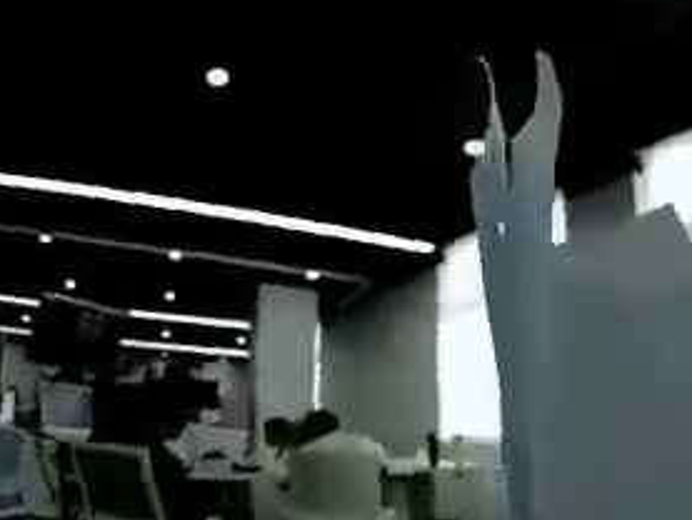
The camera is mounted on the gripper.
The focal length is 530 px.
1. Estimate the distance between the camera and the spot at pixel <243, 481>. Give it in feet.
Depth: 9.2 ft.
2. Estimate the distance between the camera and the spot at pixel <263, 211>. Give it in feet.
Depth: 13.7 ft.
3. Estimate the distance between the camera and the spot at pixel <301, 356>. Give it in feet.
Depth: 19.7 ft.
